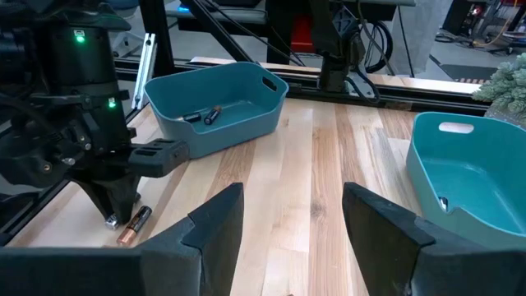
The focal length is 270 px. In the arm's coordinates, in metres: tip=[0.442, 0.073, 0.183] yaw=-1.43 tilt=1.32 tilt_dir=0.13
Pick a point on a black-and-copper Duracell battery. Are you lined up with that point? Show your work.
Black-and-copper Duracell battery: at (128, 234)
Spot straight below the gripper: below the picture
Offset right in the picture ≈ -0.156 m
Offset up in the picture ≈ 0.103 m
Picture right, in the arm's axes = (cos(yaw), sin(yaw)) = (cos(-1.43), sin(-1.43)) = (0.140, -0.990)
Picture up, in the arm's axes = (-sin(yaw), cos(yaw)) = (0.990, 0.140)
Move = offset right × picture right + offset up × picture up = -0.156 × (0.140, -0.990) + 0.103 × (0.990, 0.140) = (0.080, 0.169) m
New position = tip + move = (0.442, 0.073) + (0.080, 0.169) = (0.522, 0.242) m
Length of the move = √(0.080² + 0.169²) = 0.187 m
Lined up (within 0.02 m)? 0.187 ≥ 0.02, so no
